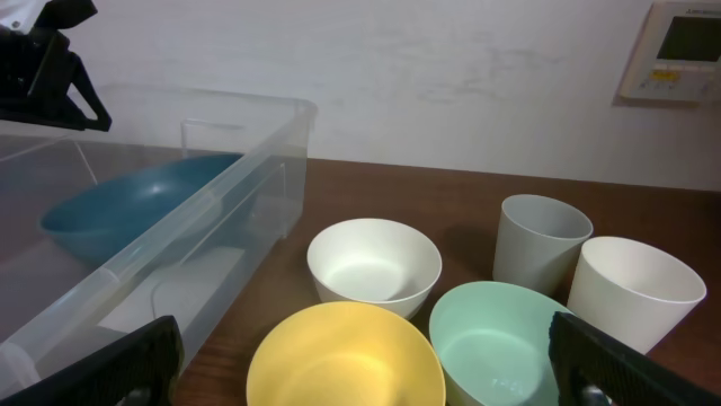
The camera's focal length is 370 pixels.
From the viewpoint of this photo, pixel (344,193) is 52.6 cm away.
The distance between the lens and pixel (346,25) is 52.5 cm.
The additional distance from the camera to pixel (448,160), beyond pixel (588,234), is 30.1 cm.
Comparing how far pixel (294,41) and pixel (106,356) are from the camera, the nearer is pixel (106,356).
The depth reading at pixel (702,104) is 52.8 cm.
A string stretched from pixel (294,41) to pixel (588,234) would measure 45.7 cm.
